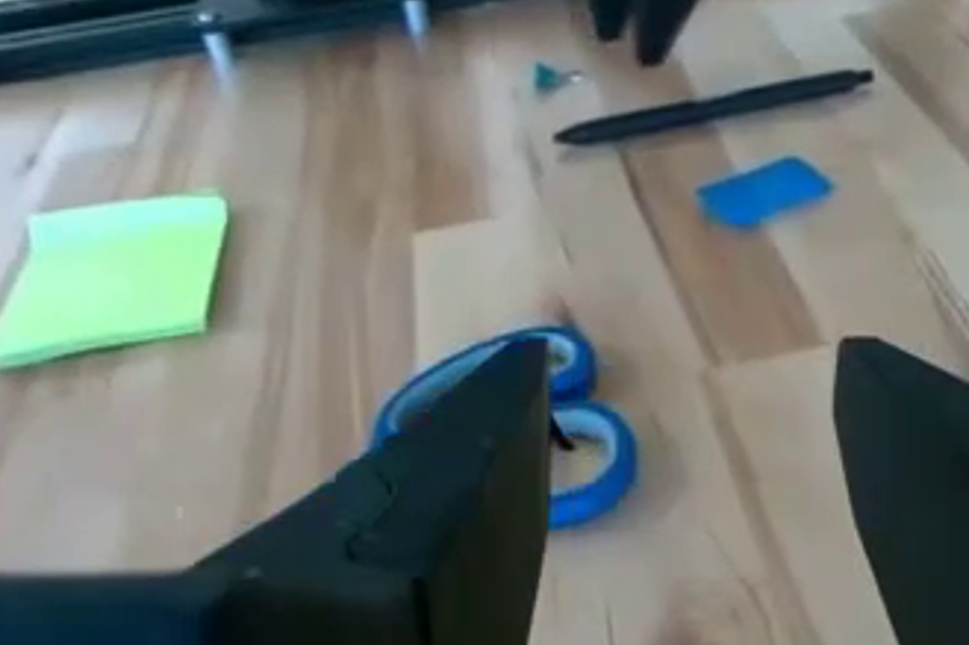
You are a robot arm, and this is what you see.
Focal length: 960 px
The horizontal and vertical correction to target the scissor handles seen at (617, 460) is 13 mm to the left and 100 mm down.
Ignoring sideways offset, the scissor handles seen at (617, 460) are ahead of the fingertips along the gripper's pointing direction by 133 mm.
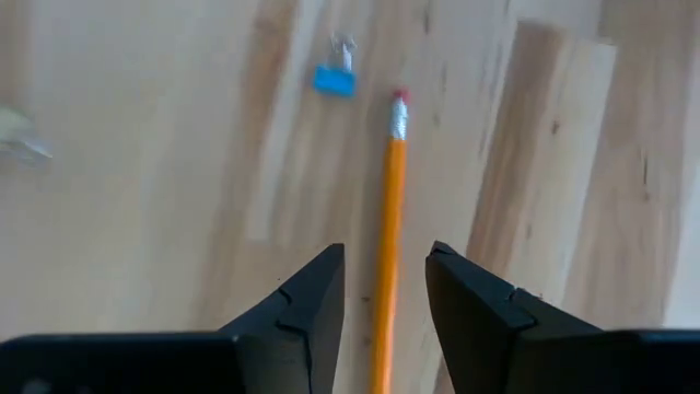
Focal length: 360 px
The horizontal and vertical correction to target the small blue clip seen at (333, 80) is 20 mm to the left and 51 mm up.
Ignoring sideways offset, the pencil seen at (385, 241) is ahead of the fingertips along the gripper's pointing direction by 21 mm.
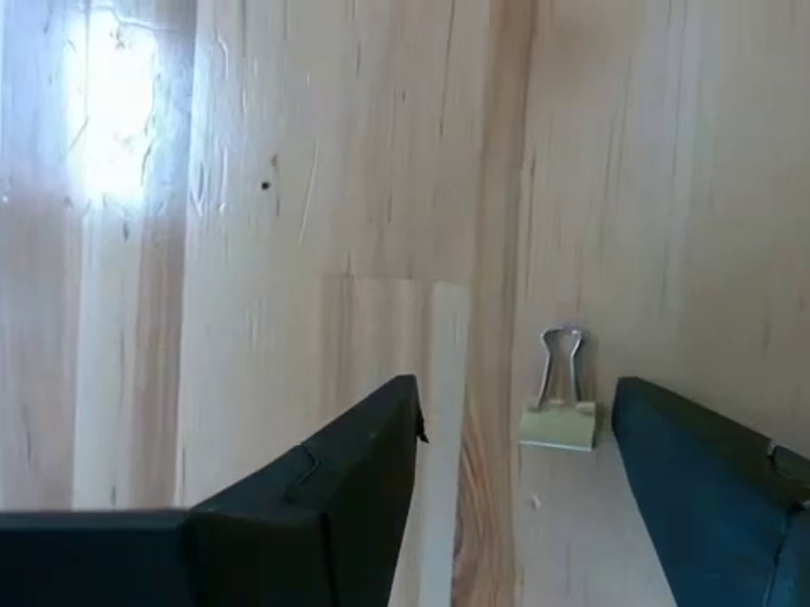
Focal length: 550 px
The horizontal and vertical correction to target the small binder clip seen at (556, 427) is 6 mm to the right and 7 mm down.
